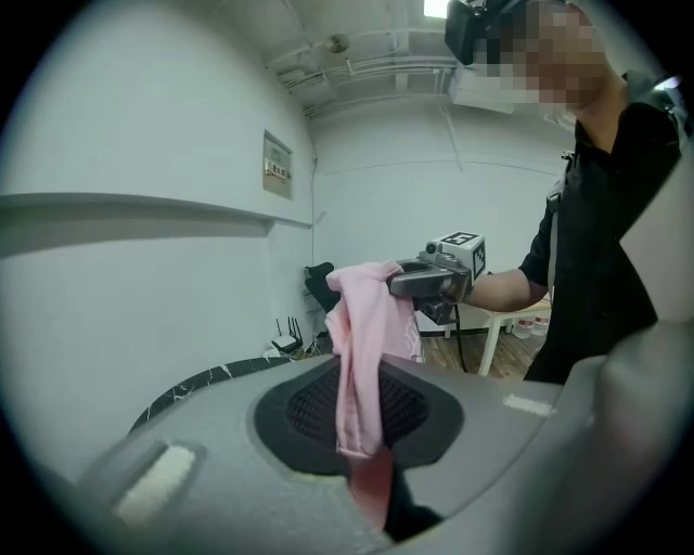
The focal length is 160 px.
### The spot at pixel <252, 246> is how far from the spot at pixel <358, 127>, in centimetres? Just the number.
191.3

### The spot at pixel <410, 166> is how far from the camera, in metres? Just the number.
1.626

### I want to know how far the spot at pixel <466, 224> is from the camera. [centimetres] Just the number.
156.4

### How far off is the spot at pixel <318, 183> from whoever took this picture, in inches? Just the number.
73.8

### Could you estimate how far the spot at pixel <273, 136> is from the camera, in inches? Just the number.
44.7

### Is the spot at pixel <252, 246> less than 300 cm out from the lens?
yes

